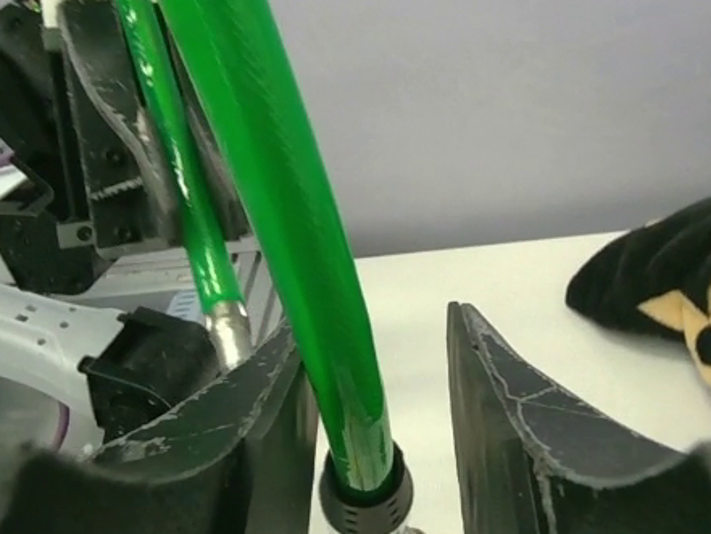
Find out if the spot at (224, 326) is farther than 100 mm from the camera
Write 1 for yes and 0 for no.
1
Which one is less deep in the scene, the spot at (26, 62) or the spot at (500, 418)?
spot at (500, 418)
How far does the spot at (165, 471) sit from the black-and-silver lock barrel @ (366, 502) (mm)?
73
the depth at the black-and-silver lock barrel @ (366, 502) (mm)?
129
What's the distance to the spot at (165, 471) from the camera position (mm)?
63
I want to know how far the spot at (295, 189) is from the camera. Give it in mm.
87
